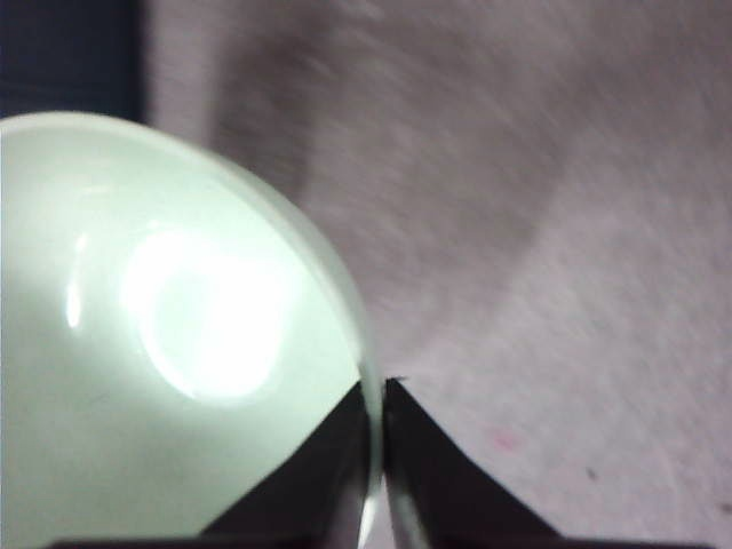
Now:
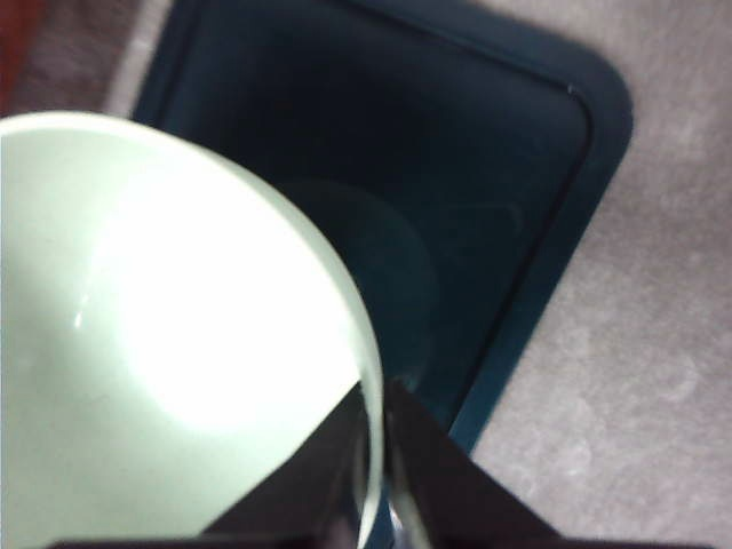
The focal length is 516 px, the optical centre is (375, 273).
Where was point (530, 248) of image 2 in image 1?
[116, 37]
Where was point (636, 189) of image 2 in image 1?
out of view
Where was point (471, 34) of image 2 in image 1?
out of view
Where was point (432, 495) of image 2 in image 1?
on the gripper
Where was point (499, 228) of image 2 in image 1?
[91, 28]
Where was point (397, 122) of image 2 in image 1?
out of view
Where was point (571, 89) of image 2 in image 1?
out of view
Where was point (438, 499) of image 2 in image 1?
on the gripper
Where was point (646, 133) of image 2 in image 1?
out of view
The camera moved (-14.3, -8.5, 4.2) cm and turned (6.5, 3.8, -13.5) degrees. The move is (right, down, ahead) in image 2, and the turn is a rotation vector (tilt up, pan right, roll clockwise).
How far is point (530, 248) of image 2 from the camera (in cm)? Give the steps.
Same point in image 1: (116, 37)
Lens distortion: small
With the camera's turn undone = (116, 37) rotated by (-6.5, -3.8, 13.5) degrees = (142, 42)
Parallax in x = 142 − 530 = -388 px
Pixels from centre = 142 − 375 = -233 px
Depth = (focal length × move right − pixels from centre × move ahead) ÷ parallax = (516 × (-14.3) − (-233) × 4.2) ÷ (-388) = (-7378.8 − (-978.6)) ÷ (-388) = -6400.2 ÷ (-388) = 16.5 cm
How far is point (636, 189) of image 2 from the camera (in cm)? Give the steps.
Same point in image 1: out of view, so can't triangulate
Estimated depth ≈ 16.3 cm
